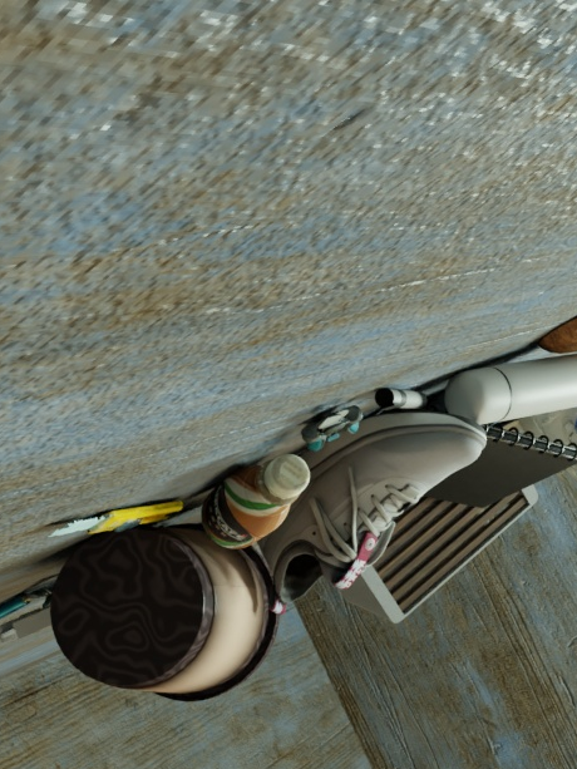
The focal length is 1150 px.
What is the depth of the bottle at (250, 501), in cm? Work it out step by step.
Opposite edges: (208, 535), (306, 462)
True size across the view ≈ 10.1 cm
Size in pixels = sqrt((306 - 208)^2 + (535 - 462)^2) = 122 px
Depth = focal length * true size / size in pixels = 1150 * 10.1 / 122 = 95.2 cm
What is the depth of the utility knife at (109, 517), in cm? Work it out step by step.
Opposite edges: (53, 530), (184, 508)
True size across the view ≈ 10.0 cm
Size in pixels = sqrt((184 - 53)^2 + (530 - 508)^2) = 133 px
Depth = focal length * true size / size in pixels = 1150 * 10.0 / 133 = 86.5 cm
